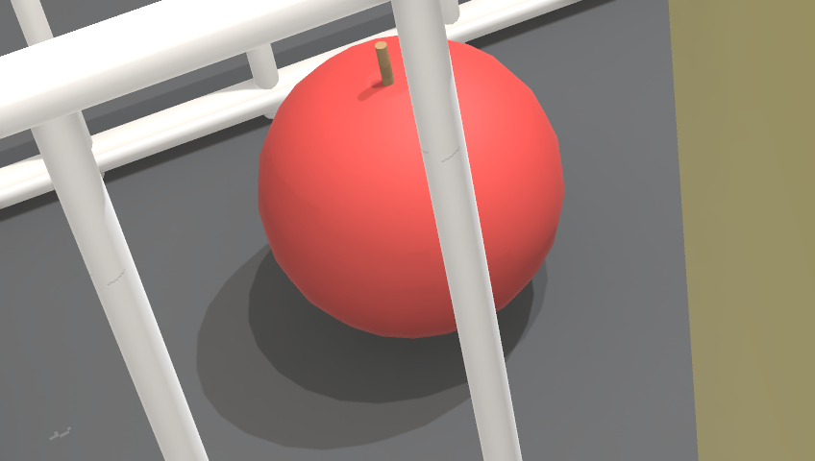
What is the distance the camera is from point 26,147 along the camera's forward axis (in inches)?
19.33

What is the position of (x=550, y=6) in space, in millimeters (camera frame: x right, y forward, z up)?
(37, 489, 58)

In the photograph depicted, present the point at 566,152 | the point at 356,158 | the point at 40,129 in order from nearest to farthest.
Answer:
the point at 40,129 → the point at 356,158 → the point at 566,152

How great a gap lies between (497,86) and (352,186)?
0.039 meters

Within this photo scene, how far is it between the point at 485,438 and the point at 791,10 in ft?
0.429

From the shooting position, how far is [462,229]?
276 millimetres

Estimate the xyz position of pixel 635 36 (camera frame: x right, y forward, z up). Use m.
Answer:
(0.059, 0.485, 0.050)

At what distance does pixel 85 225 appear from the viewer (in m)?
0.250

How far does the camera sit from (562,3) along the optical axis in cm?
49.0

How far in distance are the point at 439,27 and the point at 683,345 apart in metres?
0.180

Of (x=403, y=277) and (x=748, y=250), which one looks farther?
(x=403, y=277)

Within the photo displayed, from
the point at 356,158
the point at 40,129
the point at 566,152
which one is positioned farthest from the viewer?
the point at 566,152

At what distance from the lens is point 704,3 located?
235mm

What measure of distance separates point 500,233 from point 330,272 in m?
0.036

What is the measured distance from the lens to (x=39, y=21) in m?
0.440

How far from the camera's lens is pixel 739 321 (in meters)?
0.266

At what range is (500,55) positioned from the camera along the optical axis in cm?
48.8

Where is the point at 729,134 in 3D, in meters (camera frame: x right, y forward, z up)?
(0.041, 0.241, 0.012)

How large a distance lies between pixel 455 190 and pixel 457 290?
0.022 meters

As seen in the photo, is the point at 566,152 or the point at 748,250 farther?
the point at 566,152

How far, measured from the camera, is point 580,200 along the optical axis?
17.63 inches

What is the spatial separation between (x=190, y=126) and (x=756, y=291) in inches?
9.76
